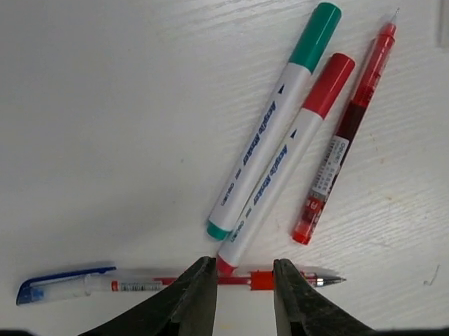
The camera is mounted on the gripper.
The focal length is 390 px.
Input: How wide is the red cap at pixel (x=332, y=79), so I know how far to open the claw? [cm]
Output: 1.2 centimeters or so.
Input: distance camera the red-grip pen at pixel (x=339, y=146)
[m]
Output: Somewhere near 0.193 meters.
